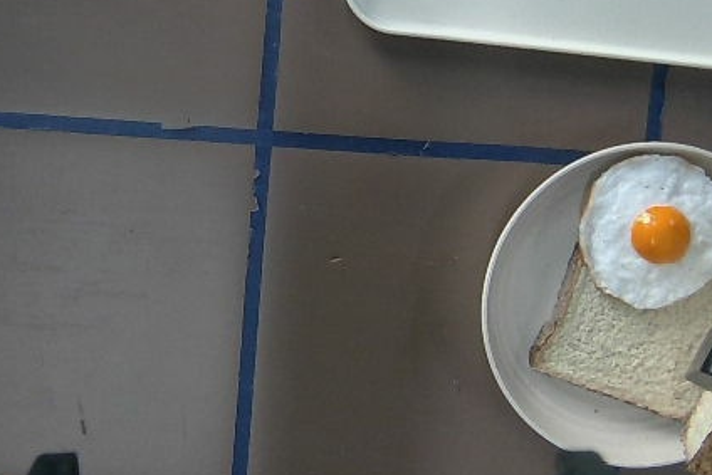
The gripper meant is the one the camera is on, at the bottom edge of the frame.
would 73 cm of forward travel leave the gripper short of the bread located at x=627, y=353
no
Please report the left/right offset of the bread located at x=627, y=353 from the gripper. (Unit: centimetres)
right: 22 cm
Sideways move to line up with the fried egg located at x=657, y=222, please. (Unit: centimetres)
right: 22 cm
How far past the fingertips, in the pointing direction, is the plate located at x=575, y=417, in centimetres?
31 cm
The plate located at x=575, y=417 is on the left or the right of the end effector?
right
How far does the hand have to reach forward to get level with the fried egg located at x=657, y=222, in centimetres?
29 cm
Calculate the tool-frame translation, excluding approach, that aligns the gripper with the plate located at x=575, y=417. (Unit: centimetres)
right: 19 cm, then down: 12 cm
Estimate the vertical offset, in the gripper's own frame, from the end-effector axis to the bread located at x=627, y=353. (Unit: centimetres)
down: 7 cm
